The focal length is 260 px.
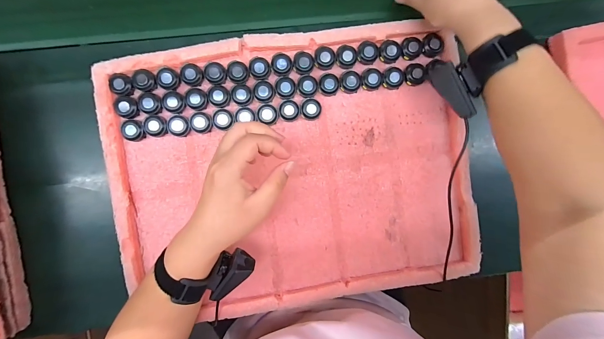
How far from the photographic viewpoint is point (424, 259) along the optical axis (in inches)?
15.44

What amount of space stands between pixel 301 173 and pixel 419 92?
20.8 cm

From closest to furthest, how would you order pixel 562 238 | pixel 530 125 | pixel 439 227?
pixel 562 238 → pixel 530 125 → pixel 439 227

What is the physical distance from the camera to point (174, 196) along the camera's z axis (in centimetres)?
36.8

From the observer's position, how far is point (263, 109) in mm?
361

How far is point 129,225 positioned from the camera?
1.172 ft

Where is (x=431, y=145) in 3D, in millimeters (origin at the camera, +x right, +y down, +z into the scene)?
(191, -36, 386)

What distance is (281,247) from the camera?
38.0 centimetres

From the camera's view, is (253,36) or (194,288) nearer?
(194,288)

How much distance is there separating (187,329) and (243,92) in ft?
1.033

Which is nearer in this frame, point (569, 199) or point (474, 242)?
point (569, 199)

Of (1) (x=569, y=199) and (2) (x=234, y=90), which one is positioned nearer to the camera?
(1) (x=569, y=199)

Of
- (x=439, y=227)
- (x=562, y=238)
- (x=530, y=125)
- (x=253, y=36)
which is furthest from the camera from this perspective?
(x=439, y=227)

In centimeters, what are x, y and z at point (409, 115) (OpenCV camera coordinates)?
(15.7, -7.9, 38.4)

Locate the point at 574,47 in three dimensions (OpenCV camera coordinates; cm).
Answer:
(39.7, -17.7, 38.1)

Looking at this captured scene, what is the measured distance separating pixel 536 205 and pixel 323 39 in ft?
1.020

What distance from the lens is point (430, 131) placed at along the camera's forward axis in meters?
0.387

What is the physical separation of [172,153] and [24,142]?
21.6cm

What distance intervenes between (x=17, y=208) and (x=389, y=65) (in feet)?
1.861

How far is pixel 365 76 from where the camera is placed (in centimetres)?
36.5

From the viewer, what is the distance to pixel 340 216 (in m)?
0.382

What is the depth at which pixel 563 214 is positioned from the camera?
0.234 meters

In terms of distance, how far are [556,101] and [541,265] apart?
152 millimetres
